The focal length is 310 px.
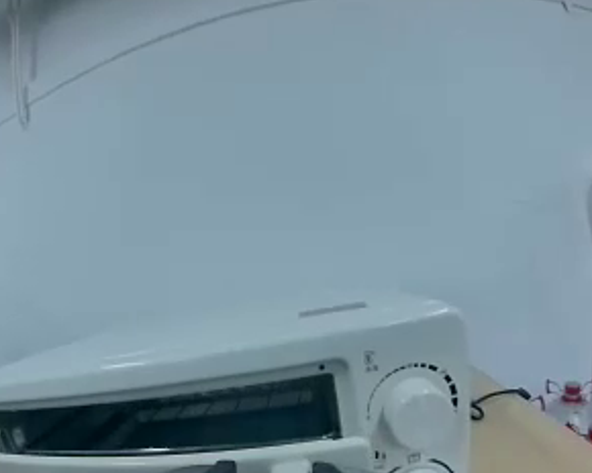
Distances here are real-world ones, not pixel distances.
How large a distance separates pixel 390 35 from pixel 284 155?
2.200ft

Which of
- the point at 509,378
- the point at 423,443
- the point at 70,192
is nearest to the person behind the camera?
the point at 423,443

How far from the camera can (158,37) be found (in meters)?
1.218

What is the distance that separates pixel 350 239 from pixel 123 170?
91.3cm

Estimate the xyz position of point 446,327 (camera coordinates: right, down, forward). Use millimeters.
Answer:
(85, 48, 160)

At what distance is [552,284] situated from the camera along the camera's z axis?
3.382ft

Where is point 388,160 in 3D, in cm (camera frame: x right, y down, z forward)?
(32.7, -27.7, 110.4)

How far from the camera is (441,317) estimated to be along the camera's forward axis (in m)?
0.161

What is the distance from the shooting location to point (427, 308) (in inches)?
6.68

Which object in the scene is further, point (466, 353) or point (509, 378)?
point (509, 378)

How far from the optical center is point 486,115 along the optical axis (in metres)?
1.116

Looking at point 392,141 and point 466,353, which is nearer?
point 466,353

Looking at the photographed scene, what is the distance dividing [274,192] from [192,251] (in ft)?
1.188

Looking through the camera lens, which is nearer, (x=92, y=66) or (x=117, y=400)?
(x=117, y=400)

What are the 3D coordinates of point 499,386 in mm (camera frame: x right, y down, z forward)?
(441, 294, 542)

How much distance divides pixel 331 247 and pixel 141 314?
2.494 feet

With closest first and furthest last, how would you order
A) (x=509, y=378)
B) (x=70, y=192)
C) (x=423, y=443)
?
(x=423, y=443) → (x=509, y=378) → (x=70, y=192)

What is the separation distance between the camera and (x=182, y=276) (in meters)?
1.082

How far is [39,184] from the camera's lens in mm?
1167

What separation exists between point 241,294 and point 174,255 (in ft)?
0.963

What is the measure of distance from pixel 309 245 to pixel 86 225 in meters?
0.905

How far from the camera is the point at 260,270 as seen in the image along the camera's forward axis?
1.074 metres

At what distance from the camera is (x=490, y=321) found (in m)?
1.026
